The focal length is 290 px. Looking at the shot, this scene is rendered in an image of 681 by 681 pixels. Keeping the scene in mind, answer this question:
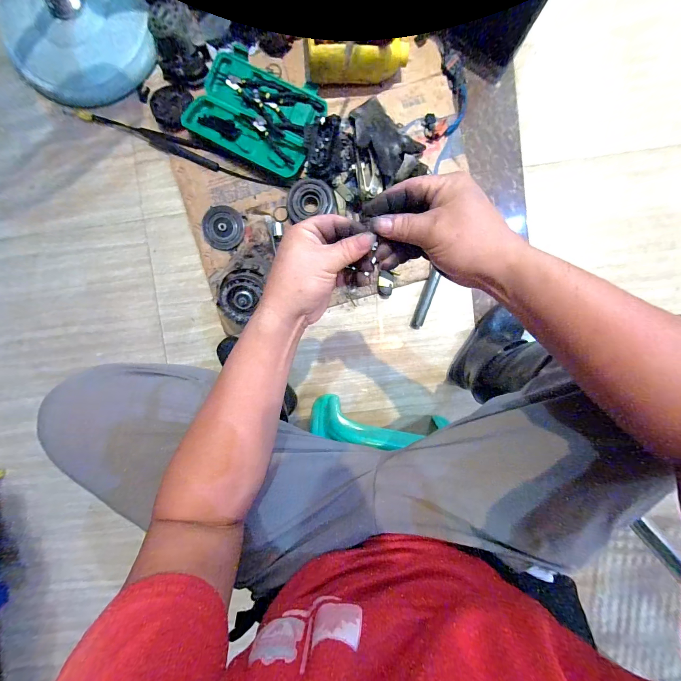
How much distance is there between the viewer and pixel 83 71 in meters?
0.73

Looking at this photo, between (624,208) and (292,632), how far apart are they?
1.05 m

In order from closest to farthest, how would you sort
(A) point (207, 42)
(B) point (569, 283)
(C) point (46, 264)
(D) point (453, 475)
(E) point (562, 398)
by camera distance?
(B) point (569, 283) → (E) point (562, 398) → (D) point (453, 475) → (A) point (207, 42) → (C) point (46, 264)

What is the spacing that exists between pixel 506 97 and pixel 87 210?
1071mm

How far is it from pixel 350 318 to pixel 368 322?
4.6 cm

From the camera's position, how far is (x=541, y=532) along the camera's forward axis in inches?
13.28

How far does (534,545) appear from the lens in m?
0.34

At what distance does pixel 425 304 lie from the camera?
2.348 ft

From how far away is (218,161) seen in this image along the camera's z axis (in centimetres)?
72.6

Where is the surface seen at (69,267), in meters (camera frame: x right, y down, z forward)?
(-0.714, -0.193, 0.771)

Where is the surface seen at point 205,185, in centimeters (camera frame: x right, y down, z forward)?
(-33.6, -38.6, 73.1)

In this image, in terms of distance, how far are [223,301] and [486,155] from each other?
709mm

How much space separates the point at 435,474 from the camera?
375 millimetres

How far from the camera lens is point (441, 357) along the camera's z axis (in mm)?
763

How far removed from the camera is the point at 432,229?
0.793 feet

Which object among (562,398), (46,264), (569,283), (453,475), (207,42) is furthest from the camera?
(46,264)

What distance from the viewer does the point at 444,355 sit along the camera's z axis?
30.07 inches

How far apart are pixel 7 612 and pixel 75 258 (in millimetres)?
985

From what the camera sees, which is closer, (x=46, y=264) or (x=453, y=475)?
(x=453, y=475)

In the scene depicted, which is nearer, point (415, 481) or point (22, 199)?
point (415, 481)

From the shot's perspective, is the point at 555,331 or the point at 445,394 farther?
the point at 445,394

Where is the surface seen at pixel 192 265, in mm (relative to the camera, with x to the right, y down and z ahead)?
(-382, -193, 756)

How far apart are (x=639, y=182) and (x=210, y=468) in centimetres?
105.5
